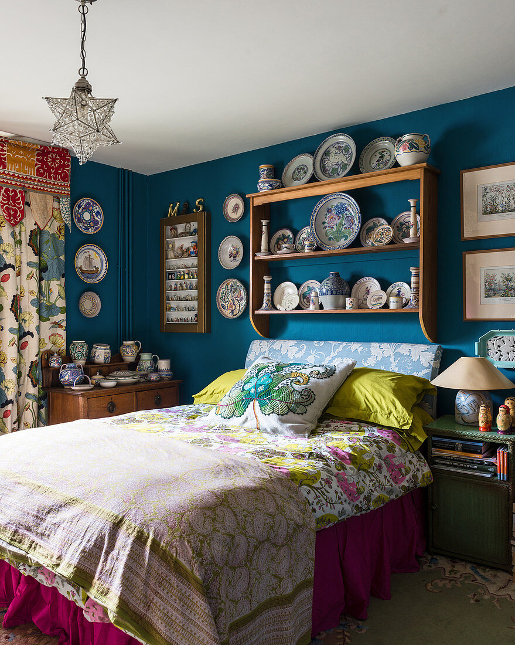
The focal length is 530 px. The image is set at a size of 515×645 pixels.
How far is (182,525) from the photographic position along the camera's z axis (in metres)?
1.56

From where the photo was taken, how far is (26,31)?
239cm

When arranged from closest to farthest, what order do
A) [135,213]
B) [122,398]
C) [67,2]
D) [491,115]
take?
[67,2] < [491,115] < [122,398] < [135,213]

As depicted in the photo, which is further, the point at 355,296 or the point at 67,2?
the point at 355,296

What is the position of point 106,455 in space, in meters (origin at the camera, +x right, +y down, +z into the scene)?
(-0.60, 0.53, 2.14)

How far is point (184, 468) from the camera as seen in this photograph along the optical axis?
195 centimetres

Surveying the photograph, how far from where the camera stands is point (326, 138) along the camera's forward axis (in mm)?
3699

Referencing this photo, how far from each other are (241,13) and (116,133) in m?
1.79

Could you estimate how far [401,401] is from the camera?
9.04 ft

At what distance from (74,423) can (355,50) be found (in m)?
2.34

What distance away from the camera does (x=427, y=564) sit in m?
2.69

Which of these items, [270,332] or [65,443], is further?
[270,332]

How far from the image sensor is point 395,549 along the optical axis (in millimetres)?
2568

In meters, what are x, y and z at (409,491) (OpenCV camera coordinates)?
(0.75, 0.83, 2.64)

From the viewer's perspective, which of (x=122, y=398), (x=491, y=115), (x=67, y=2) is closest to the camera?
(x=67, y=2)

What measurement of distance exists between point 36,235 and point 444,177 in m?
2.88

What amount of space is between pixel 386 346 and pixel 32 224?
2.69m

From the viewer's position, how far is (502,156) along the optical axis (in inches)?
118

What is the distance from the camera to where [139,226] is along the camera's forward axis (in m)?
4.82

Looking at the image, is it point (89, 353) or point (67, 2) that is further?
point (89, 353)

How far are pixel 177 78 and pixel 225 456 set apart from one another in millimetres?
2031

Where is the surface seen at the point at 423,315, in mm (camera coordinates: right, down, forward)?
(962, -39, 3090)

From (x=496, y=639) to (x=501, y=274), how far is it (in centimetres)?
181
